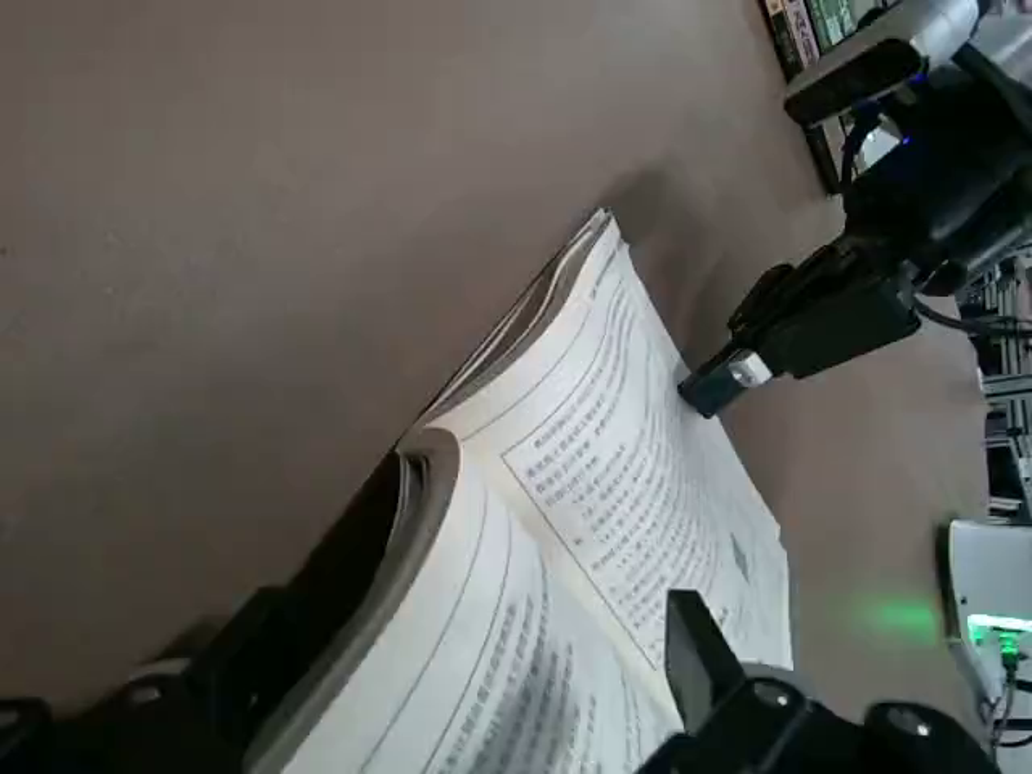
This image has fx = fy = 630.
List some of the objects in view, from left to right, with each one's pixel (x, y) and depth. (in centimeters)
1. white electronic device: [911, 39], 23.8 cm
2. white electronic device: [989, 587], 67.5 cm

